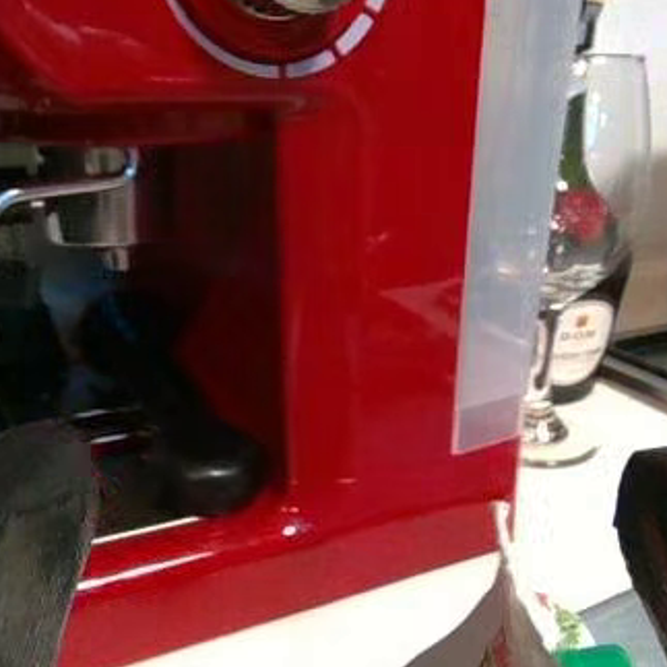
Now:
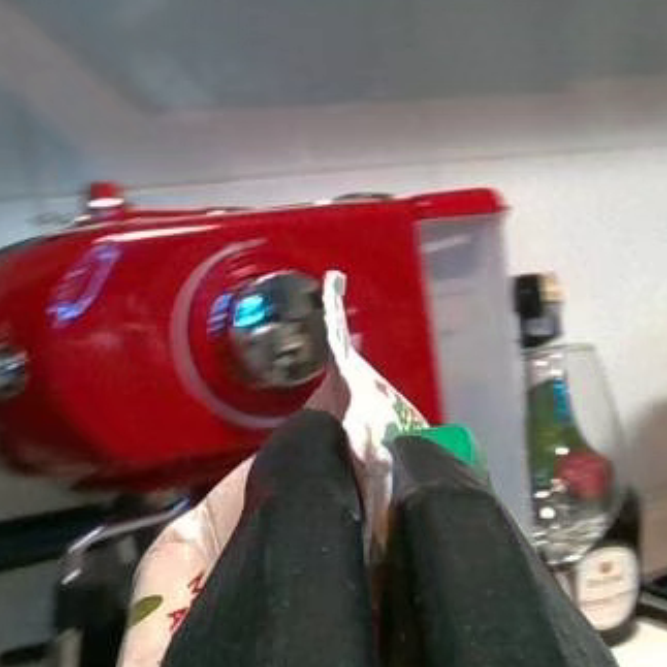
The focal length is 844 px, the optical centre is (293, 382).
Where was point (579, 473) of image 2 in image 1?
[578, 215]
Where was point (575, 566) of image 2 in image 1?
[557, 316]
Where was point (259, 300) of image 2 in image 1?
out of view
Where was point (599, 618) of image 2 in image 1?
[563, 373]
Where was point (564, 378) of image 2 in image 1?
[584, 101]
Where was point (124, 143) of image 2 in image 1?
out of view
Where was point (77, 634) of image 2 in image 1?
out of view
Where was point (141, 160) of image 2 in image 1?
out of view
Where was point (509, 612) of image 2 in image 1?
on the gripper
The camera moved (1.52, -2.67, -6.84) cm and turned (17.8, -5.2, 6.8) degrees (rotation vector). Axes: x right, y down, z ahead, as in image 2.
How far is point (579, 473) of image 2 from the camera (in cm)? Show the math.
Match in image 1: (578, 215)
Lens distortion: small
With the camera's turn undone = (578, 215) rotated by (-17.8, 5.2, -6.8) degrees = (653, 440)
Parallax in x = 653 − 579 = 74 px
Pixels from centre = 653 − 293 = 360 px
Depth = (focal length × move right − pixels from centre × move ahead) / parallax = (844 × 1.52 − 360 × (-6.84)) / 74 = (1282.88 − (-2462.4)) / 74 = 3745.28 / 74 = 50.6 cm
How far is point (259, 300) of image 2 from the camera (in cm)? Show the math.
Match in image 1: out of view, so can't triangulate
Estimated depth ≈ 31.6 cm
